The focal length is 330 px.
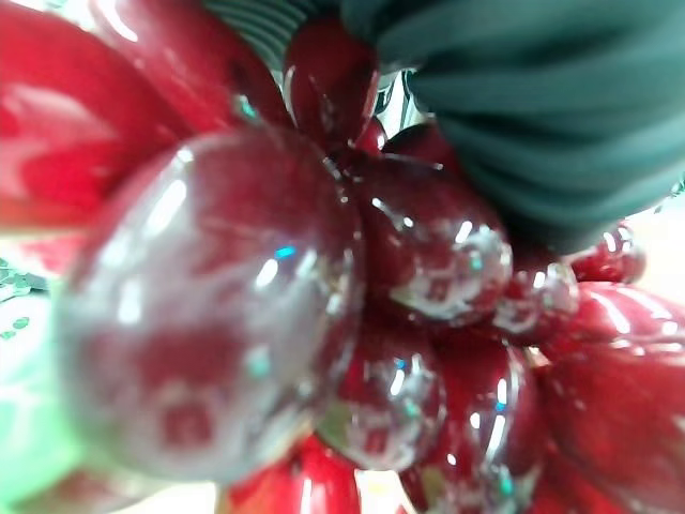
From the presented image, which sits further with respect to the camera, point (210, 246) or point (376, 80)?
point (376, 80)

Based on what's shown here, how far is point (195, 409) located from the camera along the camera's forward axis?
44 millimetres

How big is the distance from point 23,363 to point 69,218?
21 mm

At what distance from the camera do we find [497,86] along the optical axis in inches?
1.94

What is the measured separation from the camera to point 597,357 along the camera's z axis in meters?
0.061

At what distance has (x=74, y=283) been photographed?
44mm

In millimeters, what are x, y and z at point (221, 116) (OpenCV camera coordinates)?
(-20, -25, 52)

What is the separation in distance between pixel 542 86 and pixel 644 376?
4.9 centimetres

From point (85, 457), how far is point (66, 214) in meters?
0.032

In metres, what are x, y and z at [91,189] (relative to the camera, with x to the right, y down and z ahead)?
(-0.034, -0.011, 0.044)

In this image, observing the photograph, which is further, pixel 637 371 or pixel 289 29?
pixel 289 29

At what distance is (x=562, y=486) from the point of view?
0.060 metres

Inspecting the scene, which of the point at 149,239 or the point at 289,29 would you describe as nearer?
the point at 149,239

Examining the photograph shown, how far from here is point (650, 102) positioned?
0.145 ft

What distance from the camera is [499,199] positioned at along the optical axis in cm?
6.2

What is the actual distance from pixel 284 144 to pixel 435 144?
31 millimetres

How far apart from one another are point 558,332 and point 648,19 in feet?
0.166

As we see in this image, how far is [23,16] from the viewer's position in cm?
3.9

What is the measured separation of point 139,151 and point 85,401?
3.3 centimetres

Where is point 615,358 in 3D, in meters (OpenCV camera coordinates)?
(0.047, 0.015, 0.059)

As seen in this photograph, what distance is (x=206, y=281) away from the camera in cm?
4.4
